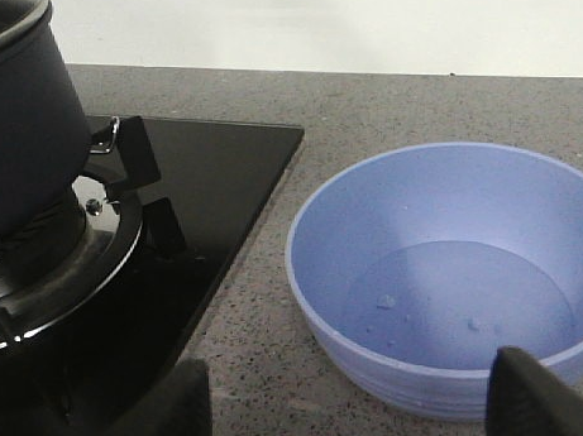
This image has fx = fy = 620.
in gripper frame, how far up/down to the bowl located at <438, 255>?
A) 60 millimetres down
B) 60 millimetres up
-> A
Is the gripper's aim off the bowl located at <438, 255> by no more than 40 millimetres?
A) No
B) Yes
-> A
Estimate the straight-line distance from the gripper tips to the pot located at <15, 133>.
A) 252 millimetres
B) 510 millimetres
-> A
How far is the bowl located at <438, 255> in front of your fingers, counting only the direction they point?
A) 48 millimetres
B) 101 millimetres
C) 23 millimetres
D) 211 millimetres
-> D
